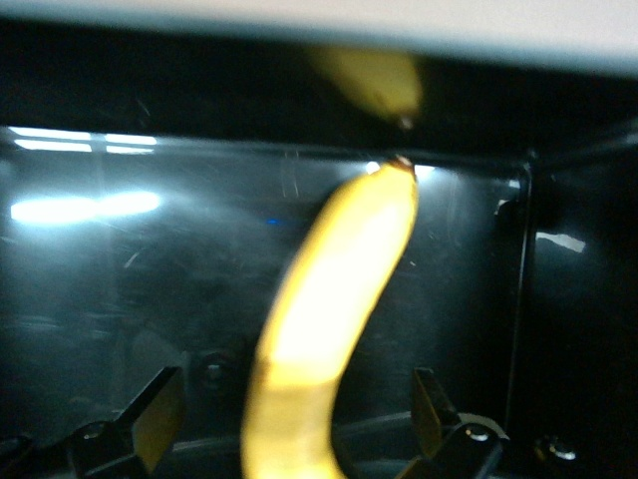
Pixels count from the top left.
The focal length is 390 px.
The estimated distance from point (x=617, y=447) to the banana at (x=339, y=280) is 12.7 centimetres.
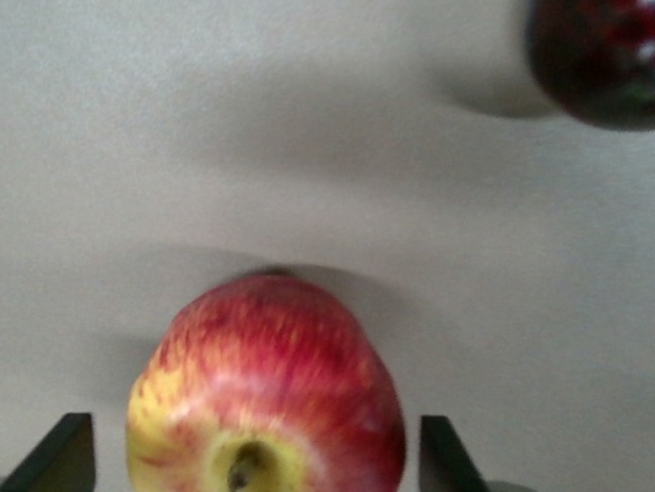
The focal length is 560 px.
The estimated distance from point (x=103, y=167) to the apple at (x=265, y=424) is 10.0 centimetres.
